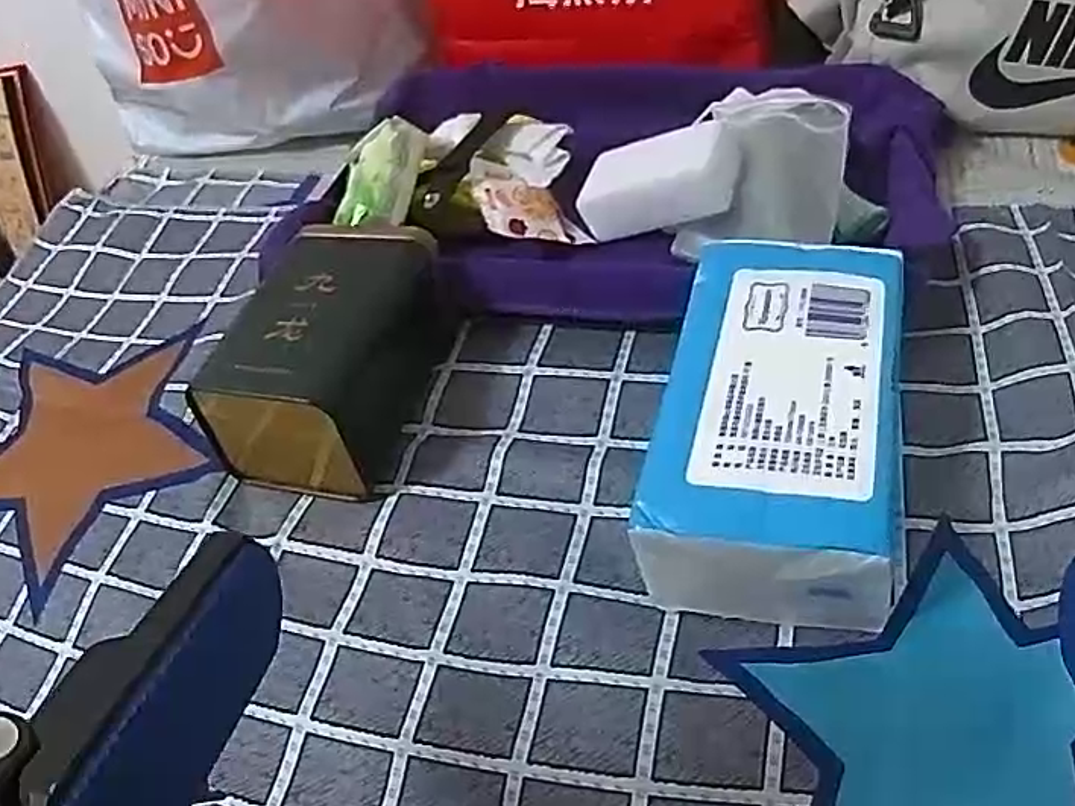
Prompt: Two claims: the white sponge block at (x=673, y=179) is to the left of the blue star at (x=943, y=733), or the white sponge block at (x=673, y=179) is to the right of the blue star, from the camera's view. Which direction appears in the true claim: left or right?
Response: Left

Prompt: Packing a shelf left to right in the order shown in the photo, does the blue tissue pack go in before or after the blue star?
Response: Before

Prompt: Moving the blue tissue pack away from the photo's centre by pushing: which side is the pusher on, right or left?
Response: Left

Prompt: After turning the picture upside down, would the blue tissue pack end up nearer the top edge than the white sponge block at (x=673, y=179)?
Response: Yes

